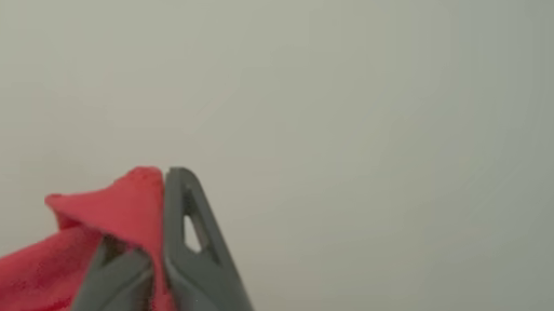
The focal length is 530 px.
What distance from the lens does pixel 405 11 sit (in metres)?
0.398

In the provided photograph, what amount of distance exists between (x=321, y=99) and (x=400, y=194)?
0.318 ft

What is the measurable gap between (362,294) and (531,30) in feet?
0.790

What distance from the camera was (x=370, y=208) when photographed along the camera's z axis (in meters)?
0.449

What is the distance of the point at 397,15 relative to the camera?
1.313 ft

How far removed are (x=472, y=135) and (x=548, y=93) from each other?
0.184ft

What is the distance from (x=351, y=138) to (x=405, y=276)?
0.124 m

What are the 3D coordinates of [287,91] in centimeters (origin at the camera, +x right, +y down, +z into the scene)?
(0.8, -5.1, 42.9)

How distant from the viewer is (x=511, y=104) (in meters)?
0.410

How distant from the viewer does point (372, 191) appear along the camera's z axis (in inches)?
17.47

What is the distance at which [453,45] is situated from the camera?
0.402m

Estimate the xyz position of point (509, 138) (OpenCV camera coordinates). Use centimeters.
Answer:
(16.5, -1.3, 41.8)

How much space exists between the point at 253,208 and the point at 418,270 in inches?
5.52

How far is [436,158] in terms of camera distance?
0.428 metres

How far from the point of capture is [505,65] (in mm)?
402

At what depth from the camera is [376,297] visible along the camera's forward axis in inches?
18.56

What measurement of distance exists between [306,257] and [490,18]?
9.15 inches

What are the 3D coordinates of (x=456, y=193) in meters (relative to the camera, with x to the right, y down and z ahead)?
(0.133, 0.029, 0.435)
